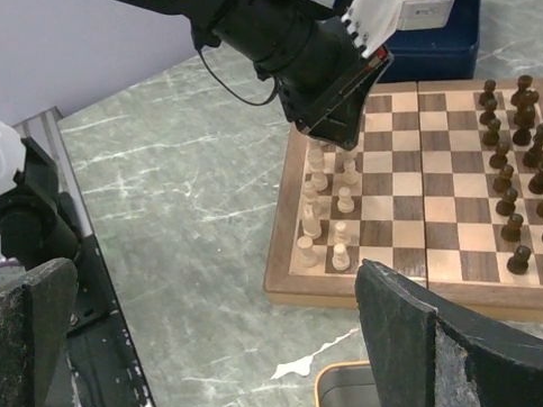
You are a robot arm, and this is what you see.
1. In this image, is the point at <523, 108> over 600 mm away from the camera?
No.
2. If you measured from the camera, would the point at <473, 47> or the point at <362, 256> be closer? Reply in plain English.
It looks like the point at <362, 256> is nearer.
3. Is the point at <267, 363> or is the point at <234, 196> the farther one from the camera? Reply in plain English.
The point at <234, 196>.
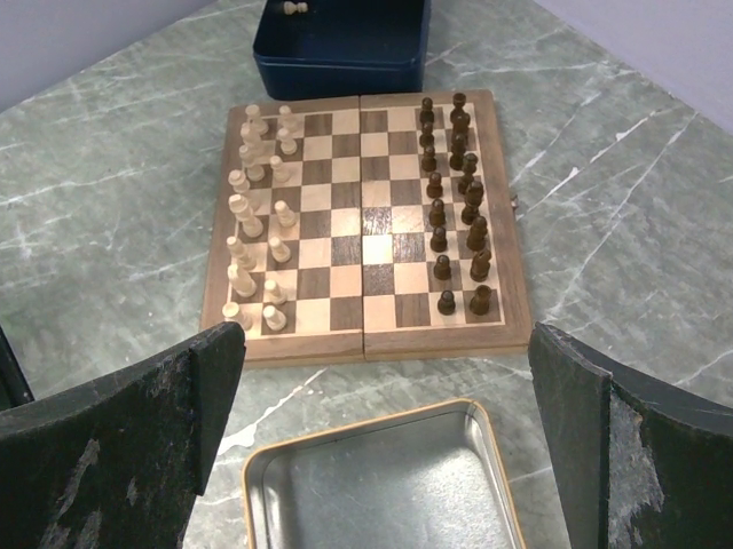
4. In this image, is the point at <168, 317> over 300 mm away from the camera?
Yes.
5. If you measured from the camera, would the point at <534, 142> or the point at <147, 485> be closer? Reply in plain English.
It looks like the point at <147, 485> is nearer.
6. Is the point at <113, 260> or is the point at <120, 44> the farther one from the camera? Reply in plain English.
The point at <120, 44>.
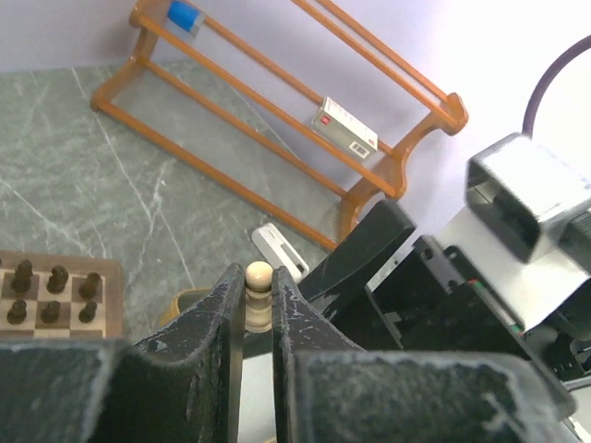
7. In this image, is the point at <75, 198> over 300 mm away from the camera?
Yes.
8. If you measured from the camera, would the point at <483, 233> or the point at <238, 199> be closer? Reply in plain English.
It looks like the point at <483, 233> is nearer.
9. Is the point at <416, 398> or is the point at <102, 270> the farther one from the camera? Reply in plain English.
The point at <102, 270>.
